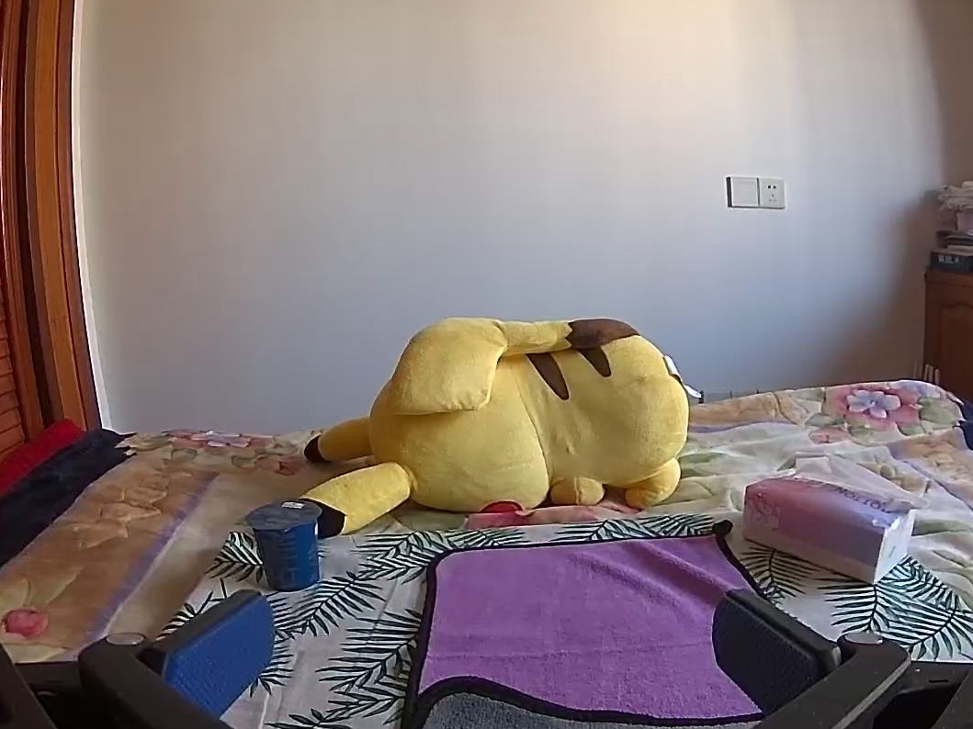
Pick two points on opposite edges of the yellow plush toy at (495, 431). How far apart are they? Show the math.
Physical span ≈ 21.0 cm
Endpoints: (486, 319), (501, 499)
Span in pixels = √((501 − 486)² + (499 − 319)²) = 181 px
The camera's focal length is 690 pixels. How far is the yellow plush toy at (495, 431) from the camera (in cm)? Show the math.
Depth = focal length × physical span / span in pixels = 690 × 21.0 / 181 = 80.1 cm
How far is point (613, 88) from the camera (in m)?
1.610
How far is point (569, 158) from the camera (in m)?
1.662
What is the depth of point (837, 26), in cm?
153.3
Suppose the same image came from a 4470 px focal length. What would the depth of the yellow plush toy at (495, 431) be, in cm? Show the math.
Depth = focal length × physical span / span in pixels = 4470 × 21.0 / 181 = 518.6 cm
